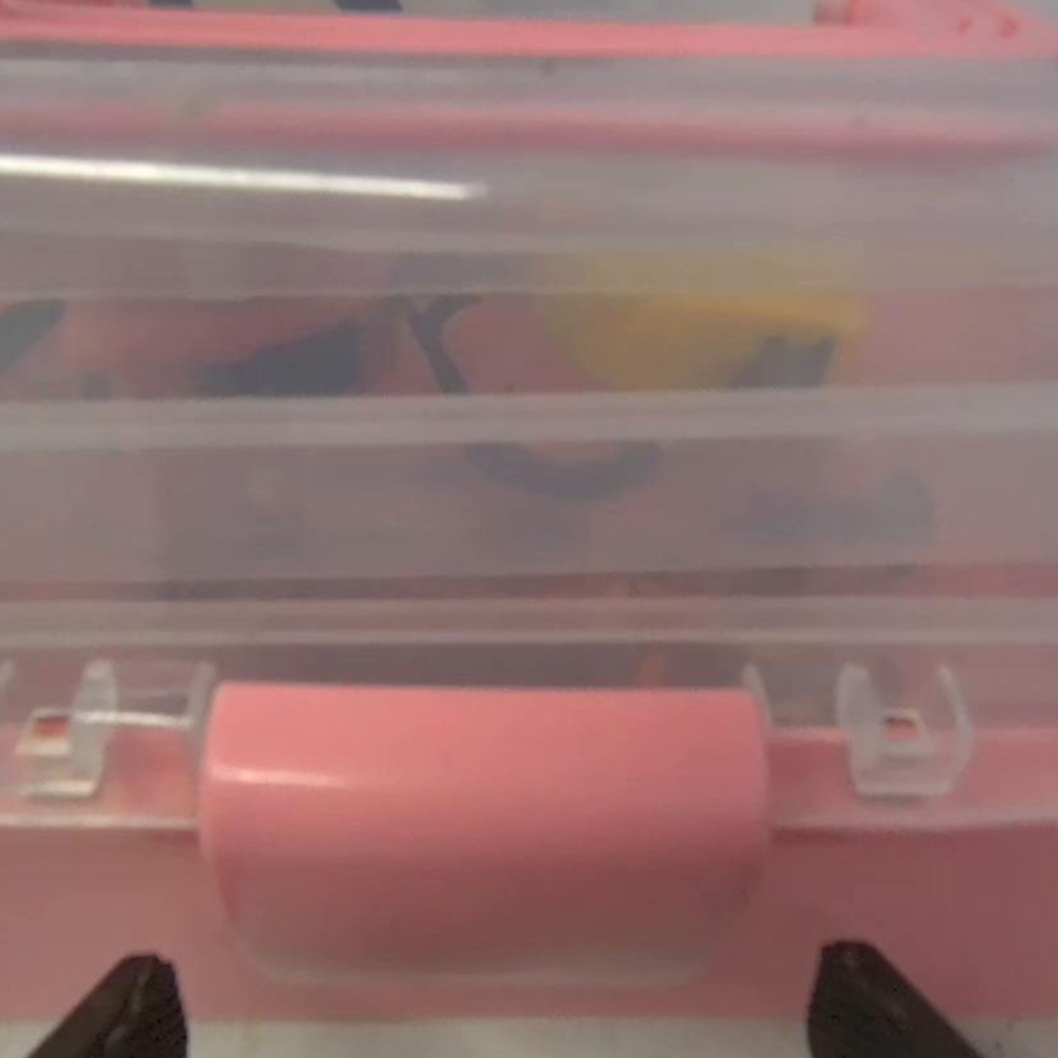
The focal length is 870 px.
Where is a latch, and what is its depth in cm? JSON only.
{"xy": [479, 818], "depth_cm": 8.0}
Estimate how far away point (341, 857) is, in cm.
8.1
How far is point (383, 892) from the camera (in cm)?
8.4
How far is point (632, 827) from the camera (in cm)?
8.0
